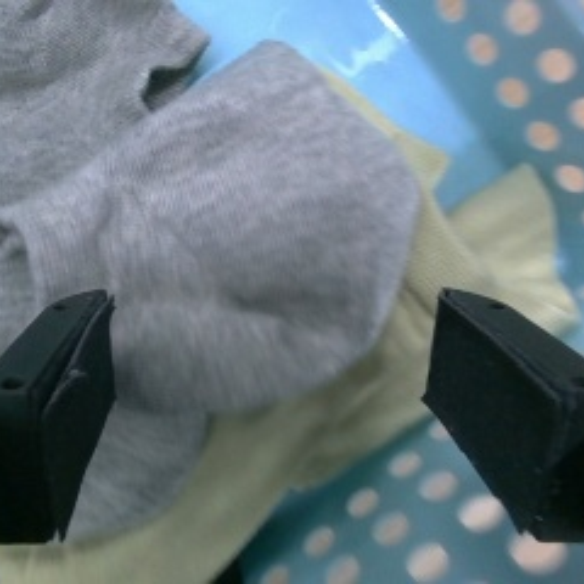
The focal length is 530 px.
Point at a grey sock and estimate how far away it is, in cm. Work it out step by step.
Location: (234, 217)
Edge pixels: (113, 141), (276, 398)
Size in the image = sqrt((276 - 113)^2 + (398 - 141)^2) = 304 px
Physical size: about 6.2 cm
Distance from the camera = focal length * physical size / size in the image = 530 * 6.2 / 304 = 10.8 cm
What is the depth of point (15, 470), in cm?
6.6
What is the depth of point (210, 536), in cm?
13.5
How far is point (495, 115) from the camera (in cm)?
15.7
